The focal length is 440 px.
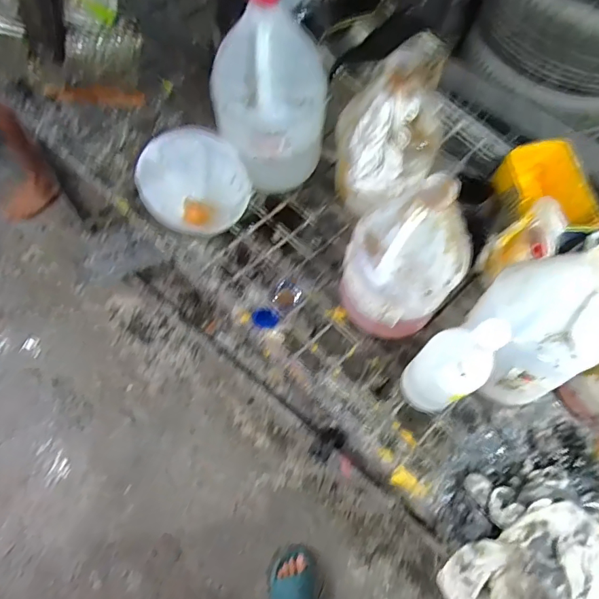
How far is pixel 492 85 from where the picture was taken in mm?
1498

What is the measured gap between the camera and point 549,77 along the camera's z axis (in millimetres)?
1402

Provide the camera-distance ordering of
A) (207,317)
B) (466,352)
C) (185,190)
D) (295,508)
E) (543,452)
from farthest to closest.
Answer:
(207,317) > (295,508) > (185,190) > (543,452) > (466,352)

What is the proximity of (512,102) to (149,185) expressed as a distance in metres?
1.326

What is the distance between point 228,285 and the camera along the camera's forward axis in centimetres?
73.4

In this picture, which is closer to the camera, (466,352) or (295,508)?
(466,352)

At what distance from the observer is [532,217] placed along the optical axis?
23.77 inches

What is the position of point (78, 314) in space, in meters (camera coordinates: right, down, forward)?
(-0.738, 0.048, 1.536)

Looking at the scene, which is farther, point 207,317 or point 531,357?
point 207,317

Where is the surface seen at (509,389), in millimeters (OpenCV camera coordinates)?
(285, 122, 581)

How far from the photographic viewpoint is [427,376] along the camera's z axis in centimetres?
56.7

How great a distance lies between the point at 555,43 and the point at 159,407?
5.530 feet

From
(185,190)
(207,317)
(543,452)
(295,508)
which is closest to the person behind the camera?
(543,452)

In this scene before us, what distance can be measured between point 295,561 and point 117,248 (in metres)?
1.048

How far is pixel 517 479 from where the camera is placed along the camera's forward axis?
0.587 m

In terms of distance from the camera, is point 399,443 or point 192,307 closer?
point 399,443

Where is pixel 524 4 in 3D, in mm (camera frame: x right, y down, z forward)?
(708, -927, 1330)

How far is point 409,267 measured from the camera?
0.549 metres

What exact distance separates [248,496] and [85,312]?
81.0cm

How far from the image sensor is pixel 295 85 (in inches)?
24.78

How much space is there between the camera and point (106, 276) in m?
1.464

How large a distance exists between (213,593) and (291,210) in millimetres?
1093

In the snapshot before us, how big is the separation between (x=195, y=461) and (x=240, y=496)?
6.83 inches
